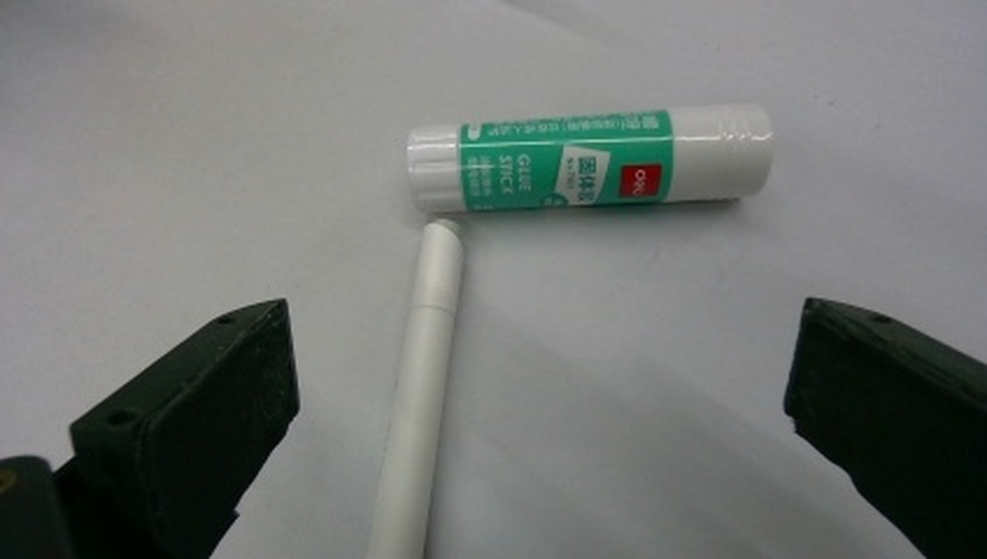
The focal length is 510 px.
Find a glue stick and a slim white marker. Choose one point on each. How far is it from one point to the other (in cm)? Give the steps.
Glue stick: at (676, 154), depth: about 13.2 cm
Slim white marker: at (399, 529), depth: about 11.2 cm
Gap in the image plane: about 11.2 cm
Depth gap = 13.2 - 11.2 = 2.0 cm
Distance = sqrt(gap in the image plane^2 + depth gap^2) = sqrt(11.2^2 + 2.0^2) = 11.4 cm
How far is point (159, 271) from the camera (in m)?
0.161
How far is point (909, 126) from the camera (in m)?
0.155
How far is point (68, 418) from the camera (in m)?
0.141
